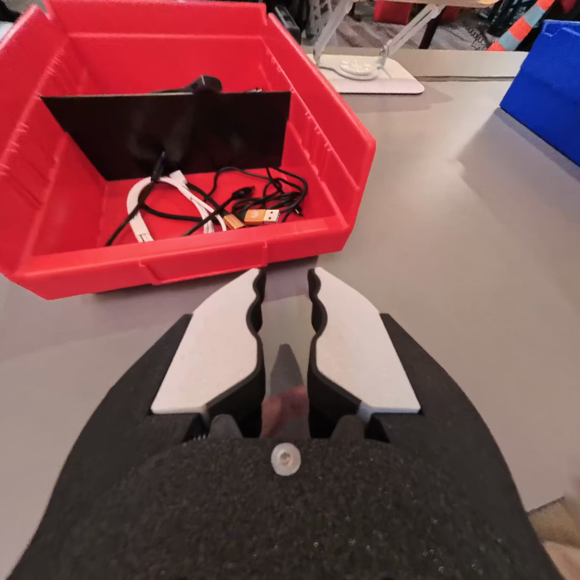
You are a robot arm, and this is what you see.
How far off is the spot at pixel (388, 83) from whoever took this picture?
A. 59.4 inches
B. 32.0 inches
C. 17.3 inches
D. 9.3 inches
C.
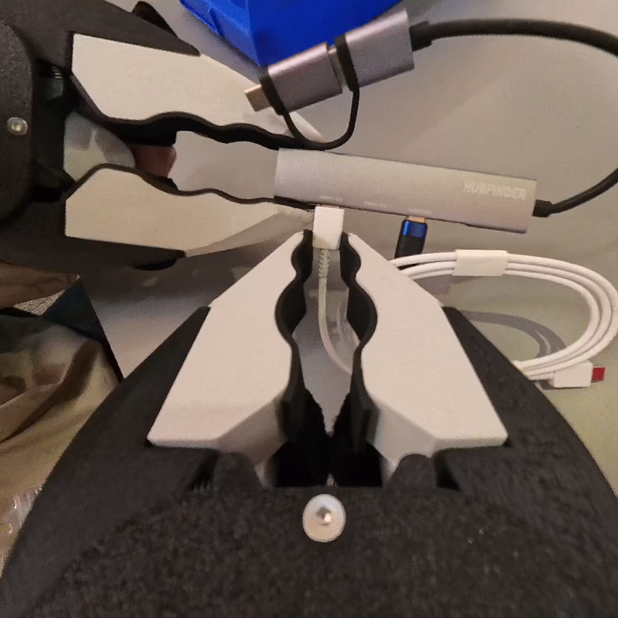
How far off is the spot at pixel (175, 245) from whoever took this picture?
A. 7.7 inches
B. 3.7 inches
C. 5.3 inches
C.
